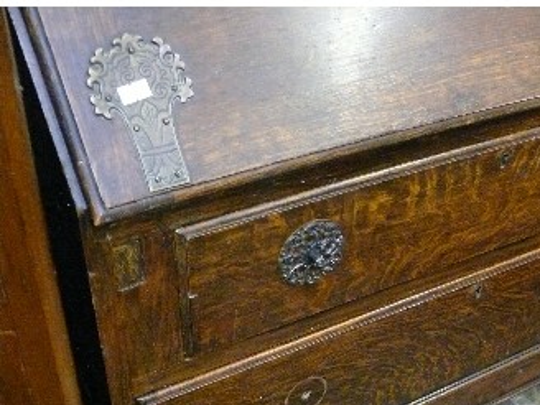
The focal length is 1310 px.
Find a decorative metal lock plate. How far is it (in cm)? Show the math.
Position in the image: (144, 102)
Endpoints: (122, 35), (173, 186)
Span in pixels = sqrt((173 - 122)^2 + (186 - 35)^2) = 159 px
Physical span ≈ 14.5 cm
Depth = focal length * physical span / span in pixels = 1310 * 14.5 / 159 = 119.5 cm
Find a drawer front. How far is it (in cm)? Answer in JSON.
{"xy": [395, 353], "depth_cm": 152.2}
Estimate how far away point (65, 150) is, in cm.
116.7
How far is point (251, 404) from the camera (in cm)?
141.8
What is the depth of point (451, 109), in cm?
133.1
